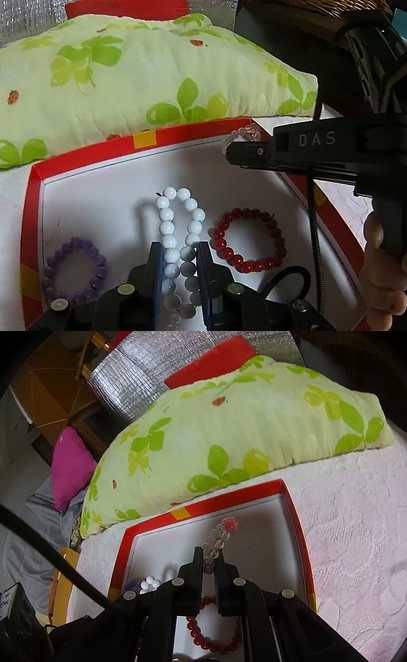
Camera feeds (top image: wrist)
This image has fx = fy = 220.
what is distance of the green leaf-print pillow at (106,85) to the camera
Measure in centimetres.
22.7
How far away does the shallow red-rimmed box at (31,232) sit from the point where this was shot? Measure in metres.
0.129
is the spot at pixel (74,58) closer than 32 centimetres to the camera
Yes
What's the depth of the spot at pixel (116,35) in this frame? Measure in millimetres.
269
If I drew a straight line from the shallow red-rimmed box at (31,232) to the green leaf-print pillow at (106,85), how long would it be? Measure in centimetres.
18.2
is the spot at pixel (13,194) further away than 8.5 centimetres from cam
Yes
